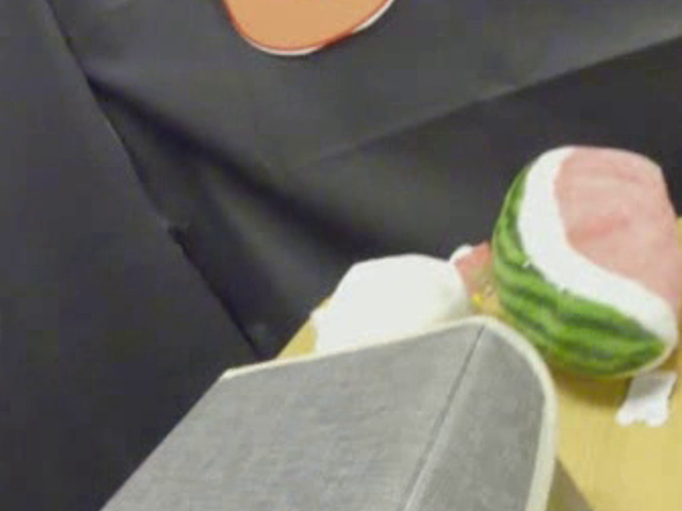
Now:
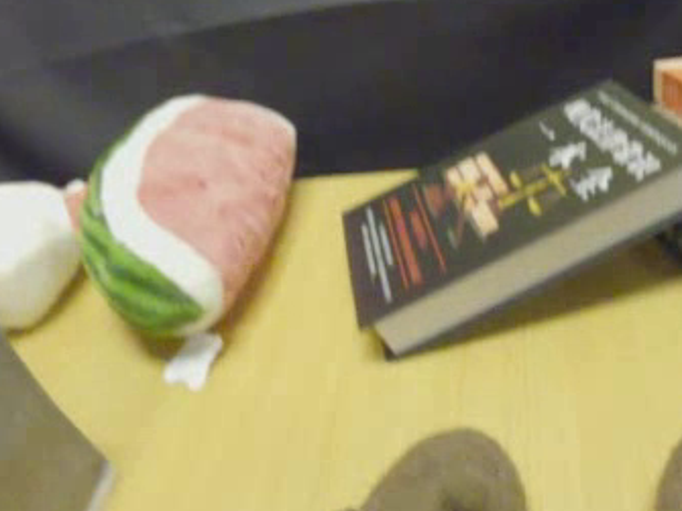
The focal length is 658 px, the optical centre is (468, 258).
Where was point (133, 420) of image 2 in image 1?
[605, 465]
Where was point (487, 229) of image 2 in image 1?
out of view
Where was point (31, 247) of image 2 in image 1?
[431, 315]
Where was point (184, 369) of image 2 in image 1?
[640, 409]
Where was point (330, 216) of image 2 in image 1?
out of view
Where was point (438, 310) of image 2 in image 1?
out of view
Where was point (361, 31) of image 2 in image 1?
out of view
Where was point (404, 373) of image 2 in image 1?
out of view
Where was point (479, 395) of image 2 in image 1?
out of view
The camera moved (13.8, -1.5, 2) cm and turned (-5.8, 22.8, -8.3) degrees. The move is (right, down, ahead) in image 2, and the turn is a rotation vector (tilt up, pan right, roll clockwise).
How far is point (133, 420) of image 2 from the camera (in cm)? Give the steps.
Same point in image 1: (605, 465)
Lens distortion: too large to triangulate
Depth: about 40.3 cm
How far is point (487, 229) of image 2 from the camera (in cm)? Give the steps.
Same point in image 1: out of view, so can't triangulate
Depth: about 44.4 cm
